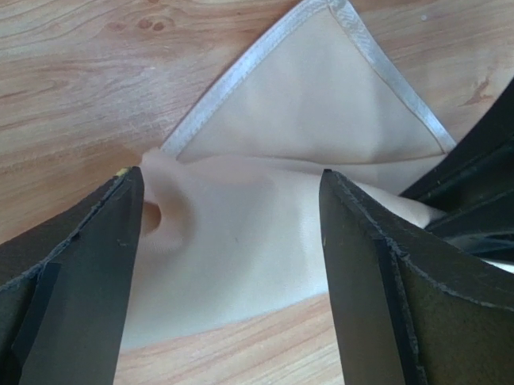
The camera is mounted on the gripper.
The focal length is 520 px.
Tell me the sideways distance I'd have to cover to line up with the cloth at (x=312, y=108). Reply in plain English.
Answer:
Seen from the wrist camera, the cloth at (x=312, y=108) is offset from the fingertips by 3.5 centimeters right.
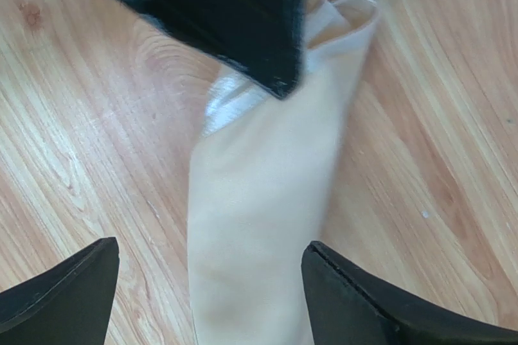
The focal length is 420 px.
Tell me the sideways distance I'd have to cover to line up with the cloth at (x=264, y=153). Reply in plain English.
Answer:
Seen from the wrist camera, the cloth at (x=264, y=153) is offset from the fingertips by 2.8 centimeters right.
